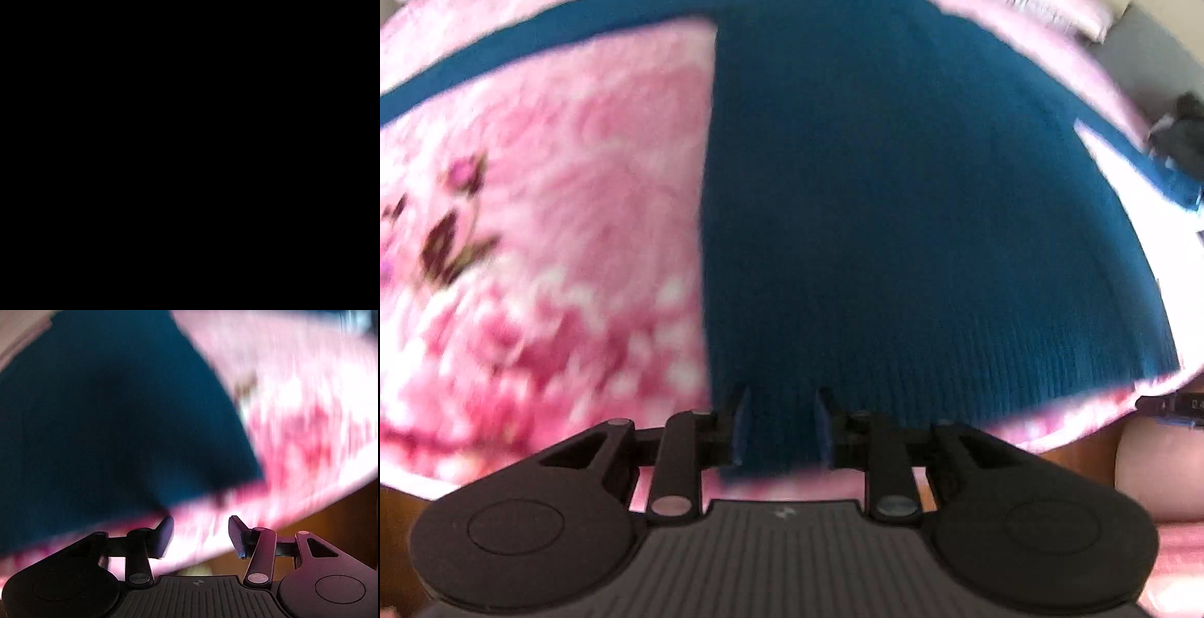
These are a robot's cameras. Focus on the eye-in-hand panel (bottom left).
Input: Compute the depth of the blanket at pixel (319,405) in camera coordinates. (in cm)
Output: 20.9 centimeters
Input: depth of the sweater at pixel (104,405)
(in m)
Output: 0.222 meters
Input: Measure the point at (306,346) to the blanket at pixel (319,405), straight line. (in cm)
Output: 14.1 centimeters
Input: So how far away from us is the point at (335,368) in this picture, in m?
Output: 0.234 meters
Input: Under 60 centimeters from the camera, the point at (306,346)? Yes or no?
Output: yes
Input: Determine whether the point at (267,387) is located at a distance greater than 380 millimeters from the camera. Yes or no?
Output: no
